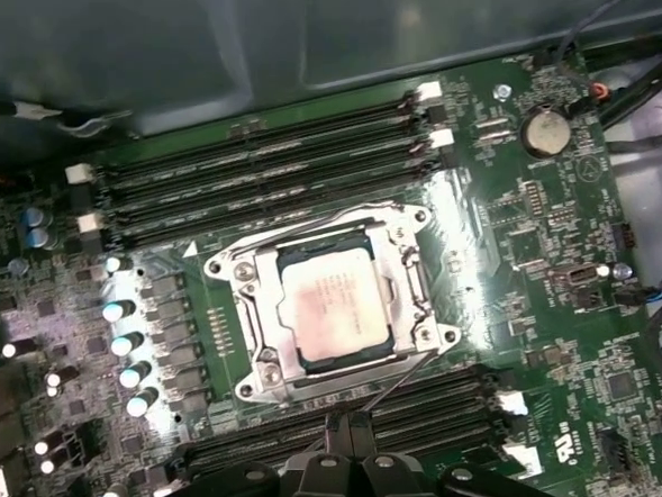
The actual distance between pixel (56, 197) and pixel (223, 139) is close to 3 in.
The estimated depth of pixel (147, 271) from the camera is 8 in.
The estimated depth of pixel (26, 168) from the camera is 8 in.
